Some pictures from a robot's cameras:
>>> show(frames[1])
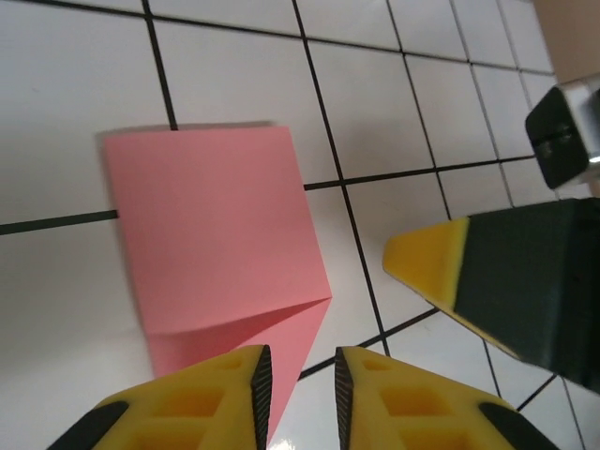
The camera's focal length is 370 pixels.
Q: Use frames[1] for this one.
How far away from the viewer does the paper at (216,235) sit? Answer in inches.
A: From the lens, the paper at (216,235) is about 7.4 inches away.
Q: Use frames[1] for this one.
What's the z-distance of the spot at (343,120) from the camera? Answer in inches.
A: By my estimate, the spot at (343,120) is 9.8 inches from the camera.
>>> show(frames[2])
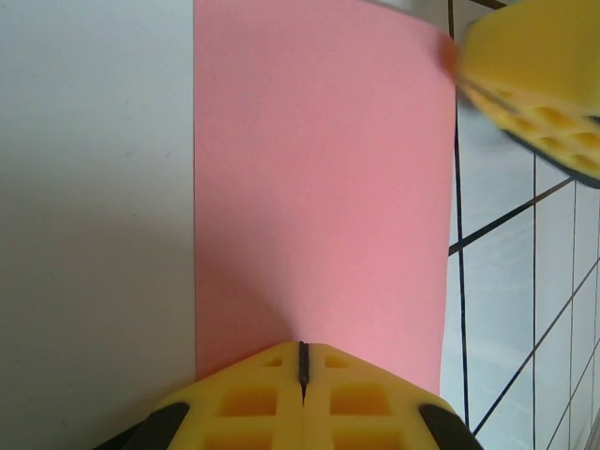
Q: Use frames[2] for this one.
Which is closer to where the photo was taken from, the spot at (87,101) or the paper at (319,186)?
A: Comparing how far the spot at (87,101) and the paper at (319,186) are from the camera, the nearer is the spot at (87,101).
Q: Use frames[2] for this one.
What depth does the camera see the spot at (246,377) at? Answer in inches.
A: Looking through the camera, the spot at (246,377) is about 2.9 inches away.
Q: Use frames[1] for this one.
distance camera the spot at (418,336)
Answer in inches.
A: The distance between the lens and the spot at (418,336) is 9.8 inches.
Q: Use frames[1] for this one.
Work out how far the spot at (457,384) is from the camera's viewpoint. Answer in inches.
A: The z-distance from the camera to the spot at (457,384) is 2.7 inches.
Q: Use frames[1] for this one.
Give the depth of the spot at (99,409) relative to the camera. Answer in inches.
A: The distance between the lens and the spot at (99,409) is 2.4 inches.
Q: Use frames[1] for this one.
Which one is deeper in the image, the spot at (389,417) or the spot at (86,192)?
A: Of the two, the spot at (86,192) and the spot at (389,417), the farther is the spot at (86,192).
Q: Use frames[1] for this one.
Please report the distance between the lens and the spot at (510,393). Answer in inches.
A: Relative to the camera, the spot at (510,393) sits at a depth of 11.5 inches.
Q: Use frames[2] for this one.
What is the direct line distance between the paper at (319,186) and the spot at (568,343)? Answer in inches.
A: The direct distance between the paper at (319,186) and the spot at (568,343) works out to 12.7 inches.
